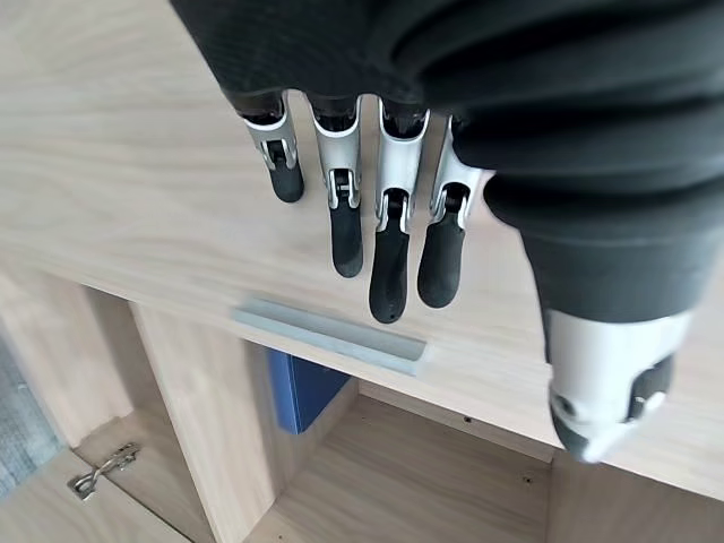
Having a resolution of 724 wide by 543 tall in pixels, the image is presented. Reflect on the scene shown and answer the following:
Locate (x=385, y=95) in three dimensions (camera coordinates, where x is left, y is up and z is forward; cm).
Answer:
(-0.3, 3.7, 6.7)

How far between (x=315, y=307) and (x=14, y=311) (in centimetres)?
61.9

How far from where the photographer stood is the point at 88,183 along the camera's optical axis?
0.25 metres

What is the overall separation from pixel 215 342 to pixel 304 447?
0.948 feet

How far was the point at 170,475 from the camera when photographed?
574mm

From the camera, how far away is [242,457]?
466mm

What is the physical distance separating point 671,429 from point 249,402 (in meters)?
0.43

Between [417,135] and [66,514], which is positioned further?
[66,514]

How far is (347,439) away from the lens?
2.079 ft

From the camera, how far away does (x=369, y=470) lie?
0.58m

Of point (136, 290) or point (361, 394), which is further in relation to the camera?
point (361, 394)

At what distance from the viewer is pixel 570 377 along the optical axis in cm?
7.2

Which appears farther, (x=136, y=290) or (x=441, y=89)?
(x=136, y=290)

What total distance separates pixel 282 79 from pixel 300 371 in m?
0.44

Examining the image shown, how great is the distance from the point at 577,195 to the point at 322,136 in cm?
8.9

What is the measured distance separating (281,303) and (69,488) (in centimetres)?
64.0

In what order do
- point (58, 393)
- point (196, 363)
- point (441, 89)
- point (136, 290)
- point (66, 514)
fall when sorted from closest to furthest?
point (441, 89)
point (136, 290)
point (196, 363)
point (66, 514)
point (58, 393)

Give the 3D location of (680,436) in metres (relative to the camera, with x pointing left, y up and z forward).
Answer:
(-0.127, -0.059, 0.145)

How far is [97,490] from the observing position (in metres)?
0.56

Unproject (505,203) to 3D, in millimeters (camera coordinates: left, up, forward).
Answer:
(-23, 15, 61)

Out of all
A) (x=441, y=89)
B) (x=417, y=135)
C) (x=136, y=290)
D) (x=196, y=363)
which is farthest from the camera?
(x=196, y=363)

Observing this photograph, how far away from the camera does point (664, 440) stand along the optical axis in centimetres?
14.9

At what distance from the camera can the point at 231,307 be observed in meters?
0.23
